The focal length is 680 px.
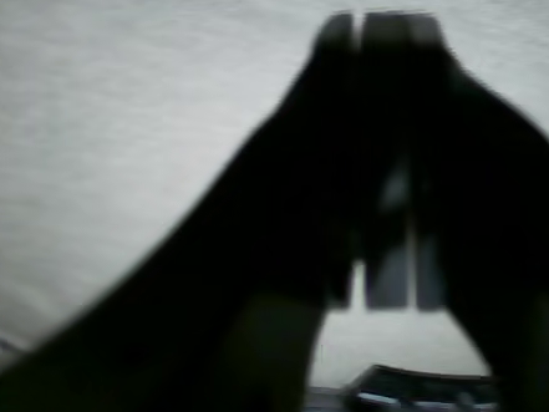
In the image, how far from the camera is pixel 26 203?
1.143 meters

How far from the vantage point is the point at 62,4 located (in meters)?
0.811

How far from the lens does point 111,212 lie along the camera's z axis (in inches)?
45.27

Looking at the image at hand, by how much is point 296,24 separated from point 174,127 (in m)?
0.257

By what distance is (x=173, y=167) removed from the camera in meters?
1.047

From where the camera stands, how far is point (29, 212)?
3.812 ft

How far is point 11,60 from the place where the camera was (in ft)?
2.939

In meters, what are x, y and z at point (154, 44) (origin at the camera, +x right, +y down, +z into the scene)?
(-0.141, -0.198, 0.848)

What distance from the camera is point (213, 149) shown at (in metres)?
1.007

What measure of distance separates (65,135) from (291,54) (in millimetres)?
353

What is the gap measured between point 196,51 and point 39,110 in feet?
0.808

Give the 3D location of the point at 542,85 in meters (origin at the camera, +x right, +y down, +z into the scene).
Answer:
(0.351, -0.157, 0.841)

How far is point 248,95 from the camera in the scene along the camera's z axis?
908 mm

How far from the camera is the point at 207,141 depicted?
3.255 ft

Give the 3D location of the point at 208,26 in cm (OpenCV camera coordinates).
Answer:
(-7.6, -21.4, 81.7)
